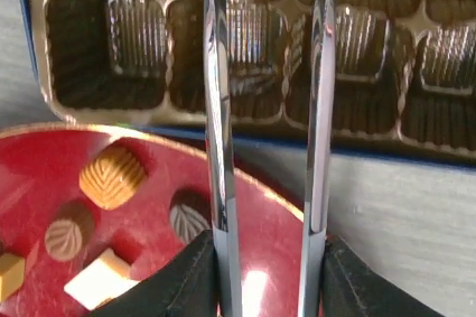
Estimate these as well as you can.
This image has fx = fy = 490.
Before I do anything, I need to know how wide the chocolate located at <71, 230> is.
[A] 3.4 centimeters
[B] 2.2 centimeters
[B] 2.2 centimeters
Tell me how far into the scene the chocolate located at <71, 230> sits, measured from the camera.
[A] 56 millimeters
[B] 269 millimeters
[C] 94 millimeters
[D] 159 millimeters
[B] 269 millimeters
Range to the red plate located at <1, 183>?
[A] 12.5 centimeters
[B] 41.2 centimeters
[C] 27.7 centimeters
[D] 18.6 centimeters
[C] 27.7 centimeters
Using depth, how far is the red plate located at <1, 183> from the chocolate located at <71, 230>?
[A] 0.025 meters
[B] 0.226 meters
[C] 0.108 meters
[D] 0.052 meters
[D] 0.052 meters
